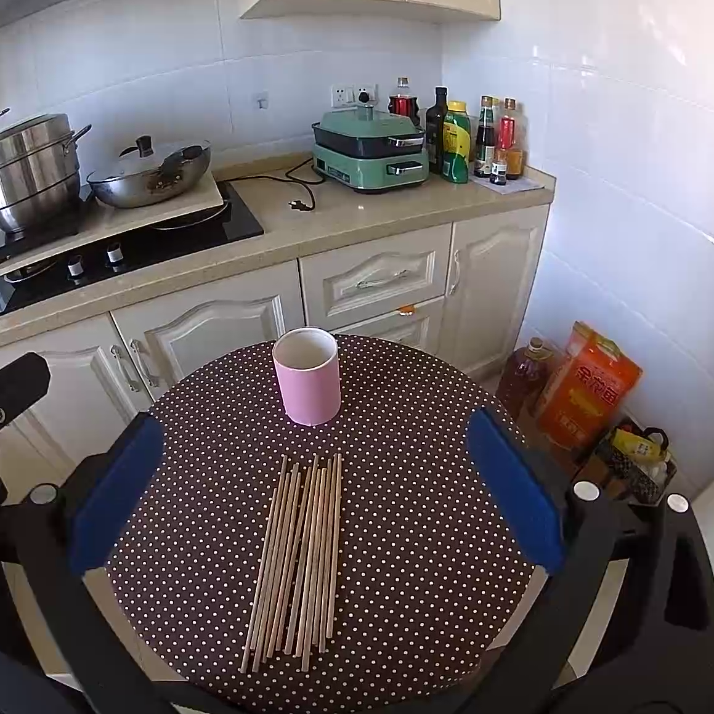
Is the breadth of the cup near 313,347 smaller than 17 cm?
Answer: yes
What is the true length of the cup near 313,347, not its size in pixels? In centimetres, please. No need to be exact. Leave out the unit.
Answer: 13
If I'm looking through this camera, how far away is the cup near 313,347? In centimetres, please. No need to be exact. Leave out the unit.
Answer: 50
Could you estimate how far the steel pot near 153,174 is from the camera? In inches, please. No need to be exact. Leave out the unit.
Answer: 28
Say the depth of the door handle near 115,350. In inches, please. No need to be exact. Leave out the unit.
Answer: 29
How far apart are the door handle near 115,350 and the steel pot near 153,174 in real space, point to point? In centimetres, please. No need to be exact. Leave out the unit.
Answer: 38
